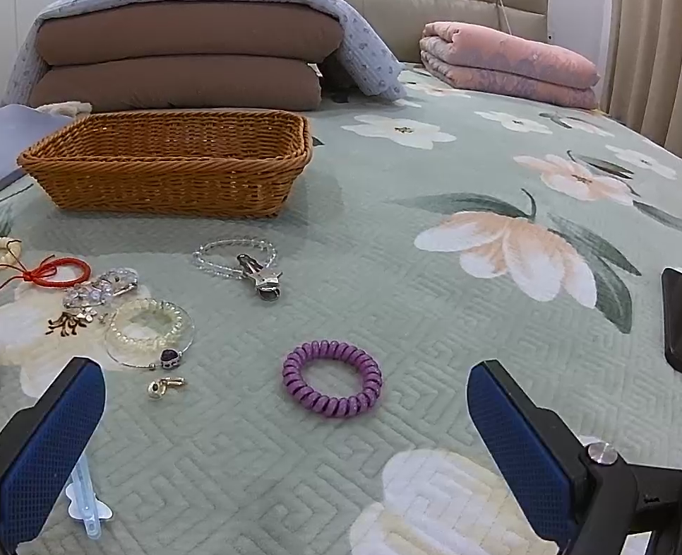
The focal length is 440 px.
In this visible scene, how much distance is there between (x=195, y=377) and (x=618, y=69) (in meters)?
2.431

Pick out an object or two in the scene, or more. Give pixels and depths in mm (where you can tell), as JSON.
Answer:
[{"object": "small earring", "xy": [165, 386], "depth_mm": 215}, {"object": "pink blanket", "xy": [511, 54], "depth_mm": 1201}, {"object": "purple coil hair tie", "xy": [332, 379]}, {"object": "empty wicker basket", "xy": [169, 170], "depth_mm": 322}]

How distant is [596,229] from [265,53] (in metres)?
0.647

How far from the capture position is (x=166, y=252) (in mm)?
322

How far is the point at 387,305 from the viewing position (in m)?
0.295

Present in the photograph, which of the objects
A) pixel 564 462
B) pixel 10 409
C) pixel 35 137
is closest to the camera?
pixel 564 462

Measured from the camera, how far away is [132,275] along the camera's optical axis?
0.293 metres

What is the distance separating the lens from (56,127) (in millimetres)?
530

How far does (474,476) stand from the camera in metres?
0.190

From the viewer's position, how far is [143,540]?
0.471 feet

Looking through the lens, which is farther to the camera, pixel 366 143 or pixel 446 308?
pixel 366 143

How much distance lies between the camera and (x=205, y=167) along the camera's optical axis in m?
0.324

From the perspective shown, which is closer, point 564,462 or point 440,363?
point 564,462

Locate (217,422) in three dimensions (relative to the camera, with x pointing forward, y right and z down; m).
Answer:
(0.203, -0.060, 0.074)

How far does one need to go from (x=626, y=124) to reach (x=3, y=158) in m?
2.380

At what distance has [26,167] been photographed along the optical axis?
30.5 centimetres

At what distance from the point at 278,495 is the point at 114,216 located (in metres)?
0.304

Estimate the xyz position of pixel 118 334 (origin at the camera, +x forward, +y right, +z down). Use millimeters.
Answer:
(242, -136, 38)
